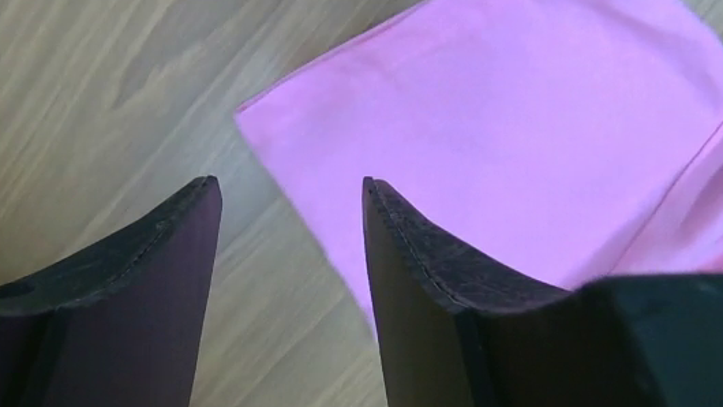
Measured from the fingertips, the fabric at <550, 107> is 14.0cm away.
